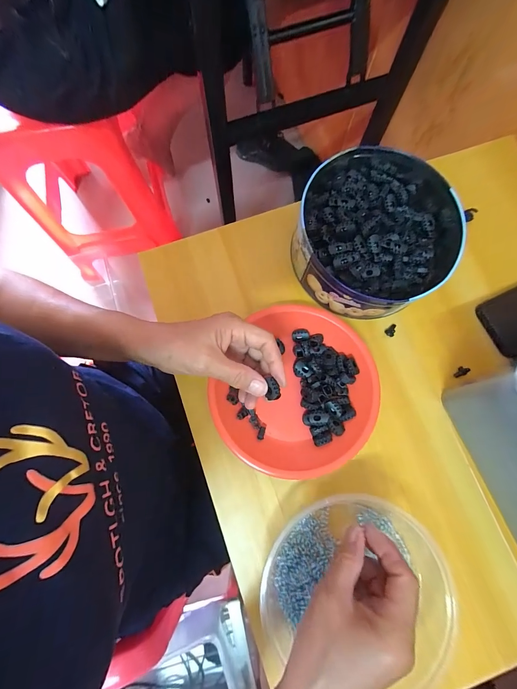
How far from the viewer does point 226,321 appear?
0.269m

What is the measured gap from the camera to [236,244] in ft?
1.314

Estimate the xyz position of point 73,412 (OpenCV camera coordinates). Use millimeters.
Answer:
(-140, 51, 216)

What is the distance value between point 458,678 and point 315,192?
0.561 m

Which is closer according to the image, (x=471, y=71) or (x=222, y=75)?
(x=471, y=71)

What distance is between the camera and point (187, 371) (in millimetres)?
264

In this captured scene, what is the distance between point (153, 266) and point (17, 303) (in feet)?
0.558

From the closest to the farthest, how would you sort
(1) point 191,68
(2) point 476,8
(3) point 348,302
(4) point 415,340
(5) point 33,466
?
(5) point 33,466 → (3) point 348,302 → (4) point 415,340 → (2) point 476,8 → (1) point 191,68

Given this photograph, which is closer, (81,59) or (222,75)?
(81,59)

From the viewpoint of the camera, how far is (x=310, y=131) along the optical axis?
100.7cm

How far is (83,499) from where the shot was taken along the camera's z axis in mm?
184

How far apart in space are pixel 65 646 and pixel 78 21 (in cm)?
74.7

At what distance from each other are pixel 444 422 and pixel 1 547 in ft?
1.354

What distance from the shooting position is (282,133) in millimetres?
1021

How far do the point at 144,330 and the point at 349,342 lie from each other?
234 millimetres

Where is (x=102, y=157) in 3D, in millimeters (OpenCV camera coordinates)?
(-321, -385, 590)

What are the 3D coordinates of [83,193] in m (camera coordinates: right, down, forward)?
(-0.697, -0.602, 1.144)

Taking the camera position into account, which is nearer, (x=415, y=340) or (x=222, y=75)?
(x=415, y=340)

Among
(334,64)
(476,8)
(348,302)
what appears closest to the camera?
(348,302)

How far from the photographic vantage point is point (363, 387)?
0.342 meters

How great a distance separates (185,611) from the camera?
579mm

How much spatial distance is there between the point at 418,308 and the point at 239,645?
0.711 meters
